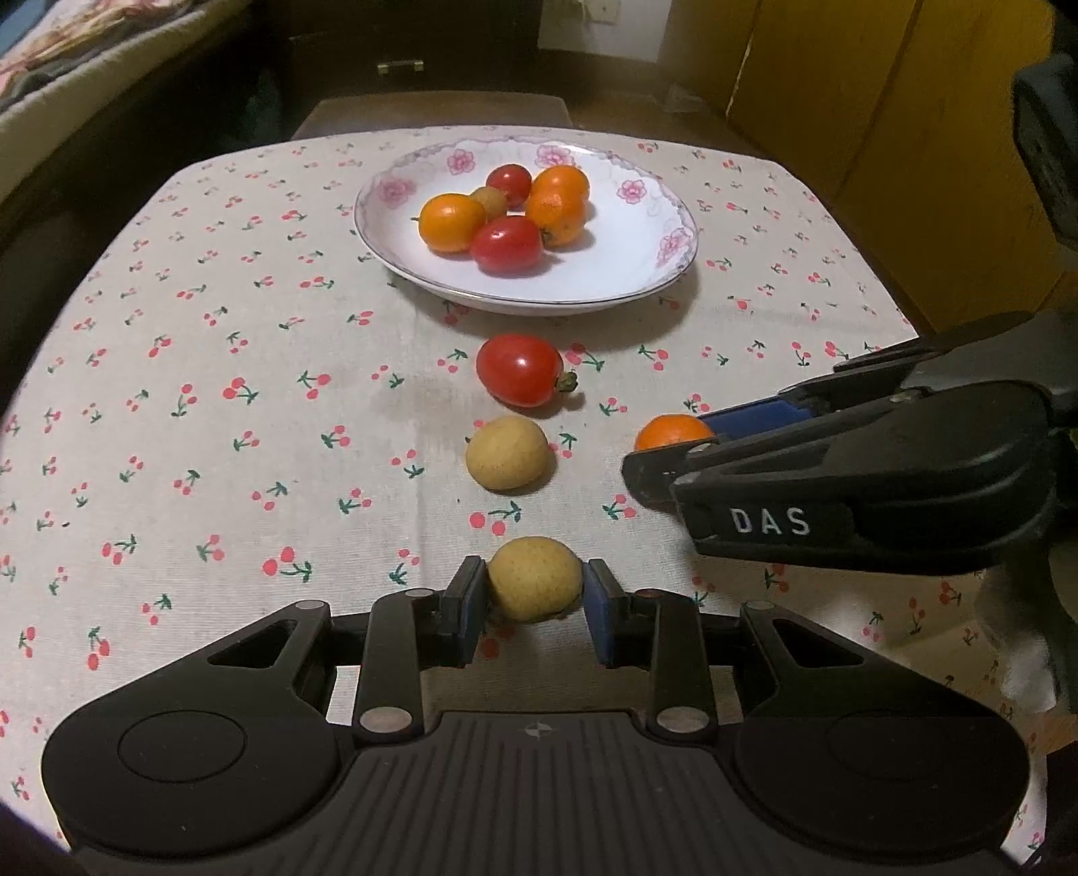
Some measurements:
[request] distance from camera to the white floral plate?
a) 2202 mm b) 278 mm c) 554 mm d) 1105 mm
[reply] b) 278 mm
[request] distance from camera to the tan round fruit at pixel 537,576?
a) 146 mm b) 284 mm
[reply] a) 146 mm
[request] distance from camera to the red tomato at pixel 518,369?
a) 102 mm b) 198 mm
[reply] b) 198 mm
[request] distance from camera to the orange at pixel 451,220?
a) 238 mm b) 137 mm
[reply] a) 238 mm
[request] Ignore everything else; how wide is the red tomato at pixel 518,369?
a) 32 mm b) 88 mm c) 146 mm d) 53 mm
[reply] a) 32 mm
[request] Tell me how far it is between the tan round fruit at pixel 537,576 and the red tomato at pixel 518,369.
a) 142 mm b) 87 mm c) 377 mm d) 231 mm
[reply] b) 87 mm
